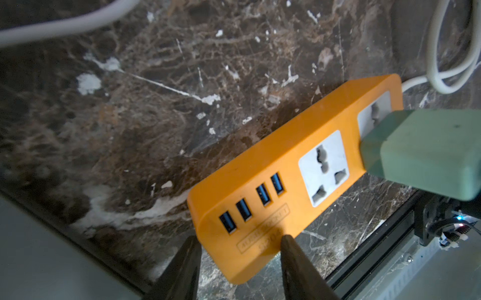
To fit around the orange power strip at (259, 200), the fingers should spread 5.6 centimeters.
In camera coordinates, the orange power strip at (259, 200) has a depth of 8.5 centimeters.
